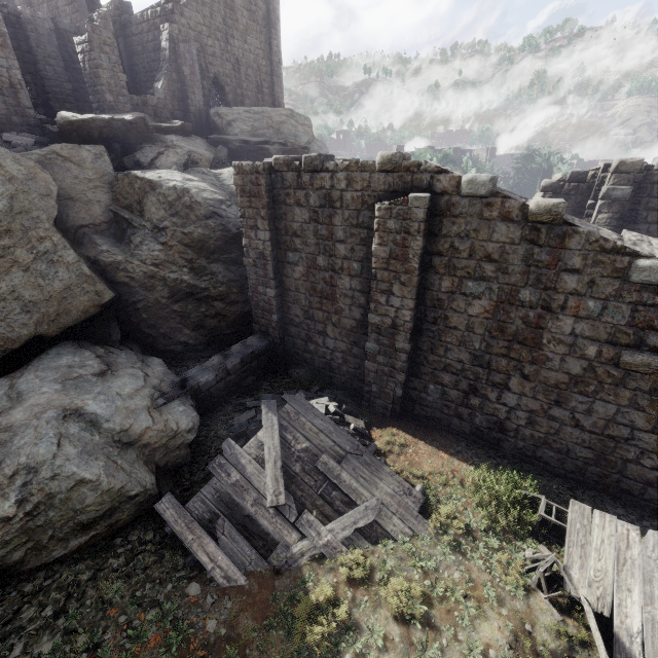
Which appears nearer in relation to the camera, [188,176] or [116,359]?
[116,359]

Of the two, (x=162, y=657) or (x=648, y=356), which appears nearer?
(x=162, y=657)

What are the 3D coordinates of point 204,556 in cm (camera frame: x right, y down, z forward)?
(-241, 439, 635)

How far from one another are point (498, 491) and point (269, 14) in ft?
110

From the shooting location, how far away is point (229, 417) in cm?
1038

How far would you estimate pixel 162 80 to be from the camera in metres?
19.0

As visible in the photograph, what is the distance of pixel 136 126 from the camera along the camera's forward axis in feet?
50.1

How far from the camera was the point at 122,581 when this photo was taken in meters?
6.07

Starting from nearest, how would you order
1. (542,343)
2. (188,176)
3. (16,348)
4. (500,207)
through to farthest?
1. (500,207)
2. (542,343)
3. (16,348)
4. (188,176)

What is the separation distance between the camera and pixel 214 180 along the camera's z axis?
48.1 ft

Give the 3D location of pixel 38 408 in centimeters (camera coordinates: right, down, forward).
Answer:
(-673, 185, 763)

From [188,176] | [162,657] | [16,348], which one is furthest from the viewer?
[188,176]

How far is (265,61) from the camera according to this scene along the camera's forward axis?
1020 inches

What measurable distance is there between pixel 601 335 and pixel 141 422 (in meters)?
10.9

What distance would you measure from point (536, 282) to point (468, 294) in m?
1.48

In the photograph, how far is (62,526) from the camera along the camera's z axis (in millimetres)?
6367

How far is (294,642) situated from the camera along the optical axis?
5.32 meters

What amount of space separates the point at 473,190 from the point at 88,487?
10.2m

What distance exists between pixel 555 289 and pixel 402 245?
3.56 metres

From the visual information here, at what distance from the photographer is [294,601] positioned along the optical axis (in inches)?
232

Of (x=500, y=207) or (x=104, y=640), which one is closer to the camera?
(x=104, y=640)

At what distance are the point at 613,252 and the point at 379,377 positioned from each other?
6.41m

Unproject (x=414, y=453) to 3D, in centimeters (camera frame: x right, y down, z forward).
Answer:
(243, 354, 933)
